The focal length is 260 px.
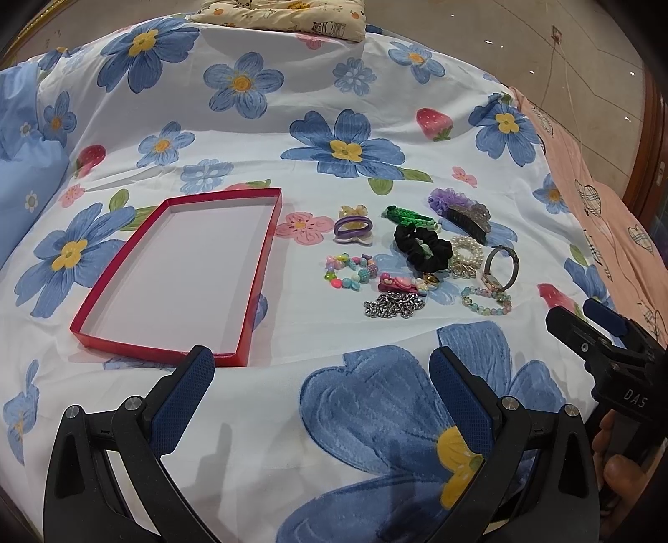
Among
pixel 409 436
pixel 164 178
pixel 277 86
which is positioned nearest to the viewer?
pixel 409 436

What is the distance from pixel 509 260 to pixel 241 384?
0.40 metres

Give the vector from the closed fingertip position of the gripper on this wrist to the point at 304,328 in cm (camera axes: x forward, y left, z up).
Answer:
(9.5, 1.5, -1.2)

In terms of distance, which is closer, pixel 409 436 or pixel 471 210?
pixel 409 436

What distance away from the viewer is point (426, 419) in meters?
0.15

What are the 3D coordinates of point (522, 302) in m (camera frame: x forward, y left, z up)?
(0.253, -0.255, -0.035)

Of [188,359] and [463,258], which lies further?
[463,258]

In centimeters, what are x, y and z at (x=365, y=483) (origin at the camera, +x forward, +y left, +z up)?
(12.0, -2.7, -12.9)

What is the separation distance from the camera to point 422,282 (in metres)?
0.28

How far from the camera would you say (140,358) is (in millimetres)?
174

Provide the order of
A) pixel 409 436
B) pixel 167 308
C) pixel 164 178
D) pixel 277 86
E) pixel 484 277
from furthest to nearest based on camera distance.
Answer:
pixel 277 86, pixel 164 178, pixel 484 277, pixel 167 308, pixel 409 436

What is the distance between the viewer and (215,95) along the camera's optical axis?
42.8cm

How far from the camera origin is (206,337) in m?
0.21

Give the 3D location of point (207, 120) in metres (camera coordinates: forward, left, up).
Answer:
(0.460, 0.257, 0.346)

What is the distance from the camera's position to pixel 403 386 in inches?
6.55

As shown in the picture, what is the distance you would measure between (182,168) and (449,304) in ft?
1.70

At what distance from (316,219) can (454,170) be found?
443 mm

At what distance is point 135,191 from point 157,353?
400 mm

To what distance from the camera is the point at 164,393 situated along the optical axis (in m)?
0.07

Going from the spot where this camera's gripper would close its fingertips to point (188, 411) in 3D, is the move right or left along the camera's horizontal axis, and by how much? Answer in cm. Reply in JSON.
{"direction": "left", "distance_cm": 4.9}

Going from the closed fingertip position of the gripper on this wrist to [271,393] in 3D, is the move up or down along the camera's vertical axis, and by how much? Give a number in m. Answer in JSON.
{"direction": "down", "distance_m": 0.042}

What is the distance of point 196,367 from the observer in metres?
0.09

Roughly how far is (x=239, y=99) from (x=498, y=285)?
23.51 inches

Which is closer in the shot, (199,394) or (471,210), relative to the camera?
(199,394)

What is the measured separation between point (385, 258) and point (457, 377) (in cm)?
23.3

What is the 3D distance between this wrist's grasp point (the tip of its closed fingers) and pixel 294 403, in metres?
0.06

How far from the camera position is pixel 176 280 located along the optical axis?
0.27 metres
